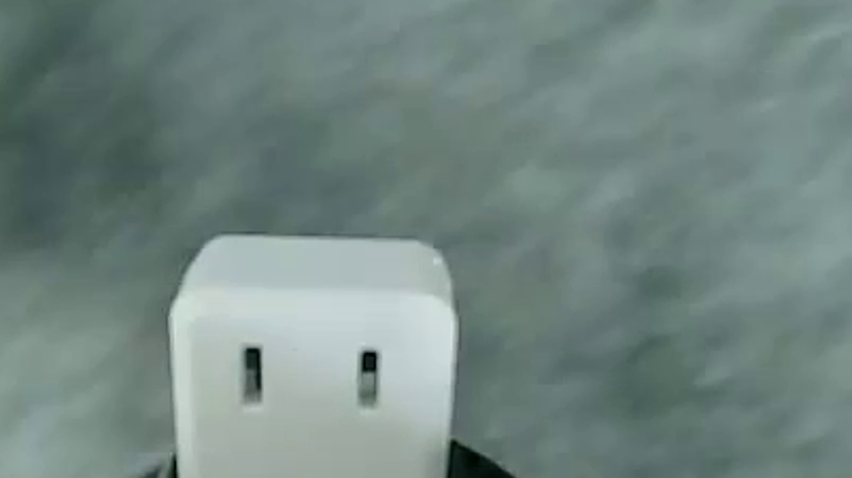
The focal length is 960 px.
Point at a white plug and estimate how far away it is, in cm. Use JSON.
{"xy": [315, 347], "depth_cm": 10.6}
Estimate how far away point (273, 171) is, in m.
0.138
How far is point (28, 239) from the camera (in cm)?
14.1
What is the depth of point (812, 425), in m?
0.157
